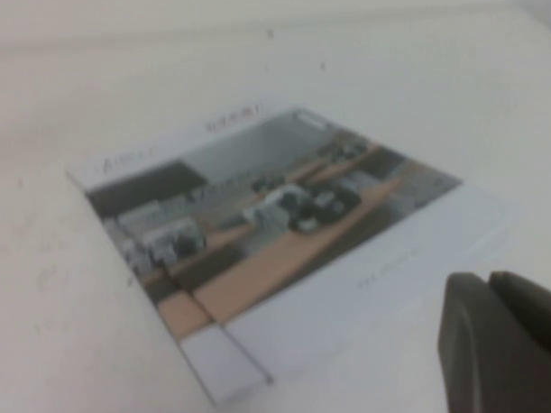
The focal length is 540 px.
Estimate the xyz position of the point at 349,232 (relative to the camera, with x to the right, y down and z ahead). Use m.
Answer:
(0.050, 0.017, 0.366)

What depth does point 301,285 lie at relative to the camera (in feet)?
1.076

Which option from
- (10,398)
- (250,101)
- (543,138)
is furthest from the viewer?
(250,101)

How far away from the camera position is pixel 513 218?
36.7 centimetres

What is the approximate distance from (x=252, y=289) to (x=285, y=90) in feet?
0.961

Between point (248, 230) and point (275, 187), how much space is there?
55 millimetres

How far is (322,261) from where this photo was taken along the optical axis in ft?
1.127

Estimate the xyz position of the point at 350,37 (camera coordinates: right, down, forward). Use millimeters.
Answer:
(92, -208, 677)

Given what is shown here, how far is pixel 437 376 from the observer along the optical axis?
0.271 metres

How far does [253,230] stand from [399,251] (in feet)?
0.324

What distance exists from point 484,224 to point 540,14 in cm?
47.1

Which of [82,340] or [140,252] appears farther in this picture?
[140,252]

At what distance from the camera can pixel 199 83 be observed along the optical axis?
0.596 metres

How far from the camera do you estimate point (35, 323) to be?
32.1 cm

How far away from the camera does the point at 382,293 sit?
1.043 ft

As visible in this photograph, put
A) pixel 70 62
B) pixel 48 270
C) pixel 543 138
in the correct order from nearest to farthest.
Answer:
1. pixel 48 270
2. pixel 543 138
3. pixel 70 62

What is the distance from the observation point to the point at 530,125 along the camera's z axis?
0.468 m

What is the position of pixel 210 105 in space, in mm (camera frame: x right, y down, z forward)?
(-65, -102, 549)

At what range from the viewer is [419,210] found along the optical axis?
38.1 centimetres

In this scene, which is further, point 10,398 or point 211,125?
point 211,125

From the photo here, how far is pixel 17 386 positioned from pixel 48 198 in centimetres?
18.2

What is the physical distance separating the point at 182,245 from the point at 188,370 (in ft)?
0.337
